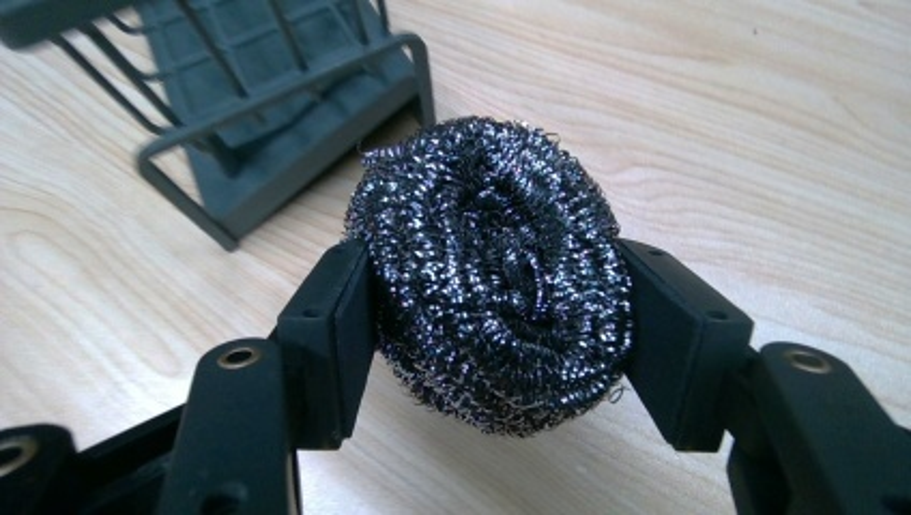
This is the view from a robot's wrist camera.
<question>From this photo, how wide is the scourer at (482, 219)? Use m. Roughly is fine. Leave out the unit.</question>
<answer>0.05</answer>
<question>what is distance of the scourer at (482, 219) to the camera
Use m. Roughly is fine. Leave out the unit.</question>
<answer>0.09</answer>
